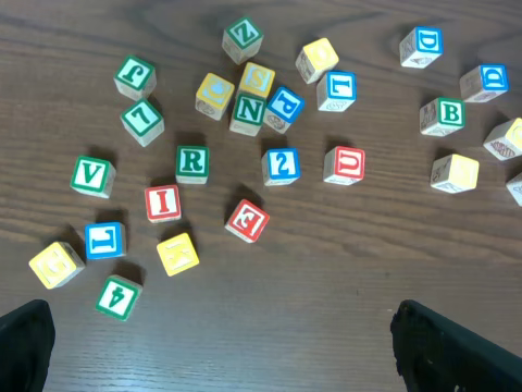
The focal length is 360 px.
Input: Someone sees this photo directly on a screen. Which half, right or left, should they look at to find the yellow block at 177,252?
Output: left
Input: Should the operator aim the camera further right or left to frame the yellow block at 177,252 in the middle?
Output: left
